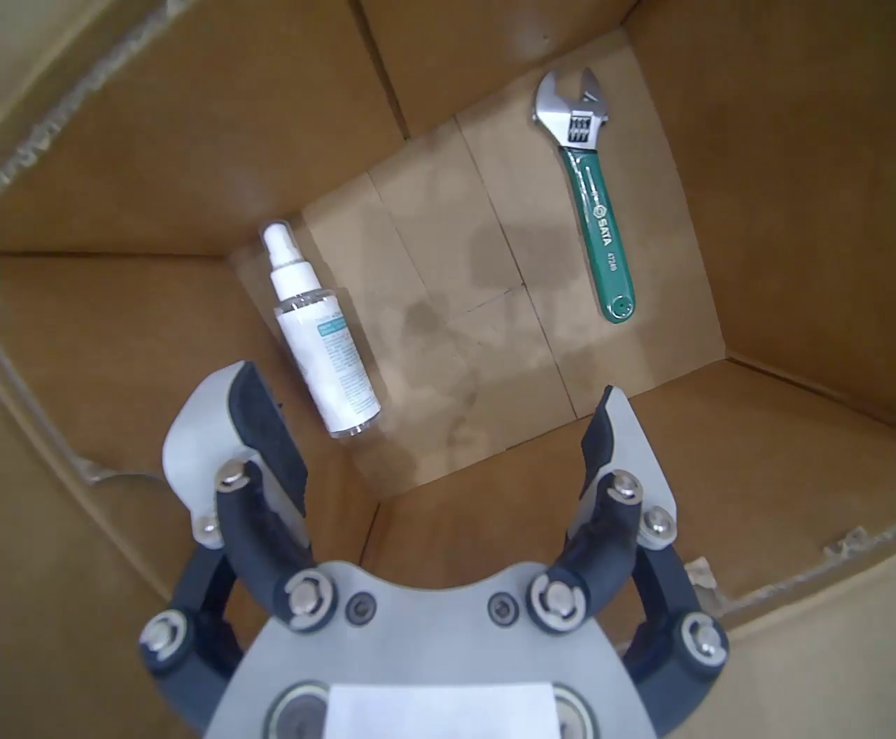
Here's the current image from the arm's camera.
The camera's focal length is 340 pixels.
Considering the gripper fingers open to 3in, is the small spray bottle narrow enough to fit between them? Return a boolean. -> True
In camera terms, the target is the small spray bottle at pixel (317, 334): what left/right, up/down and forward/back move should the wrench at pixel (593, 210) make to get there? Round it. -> 7in to the left, 3in down, 0in forward
